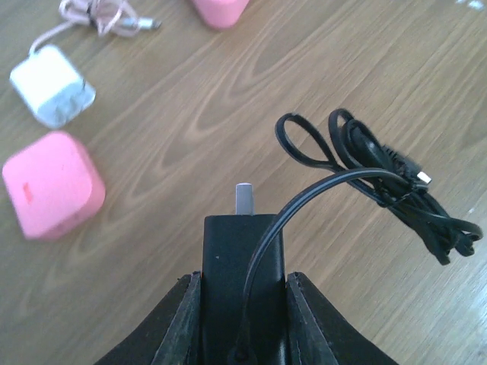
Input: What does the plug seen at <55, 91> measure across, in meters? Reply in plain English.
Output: In reality, the plug seen at <55, 91> is 0.042m wide.
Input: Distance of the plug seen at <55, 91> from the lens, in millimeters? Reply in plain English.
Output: From the viewpoint of this photo, the plug seen at <55, 91> is 210mm away.
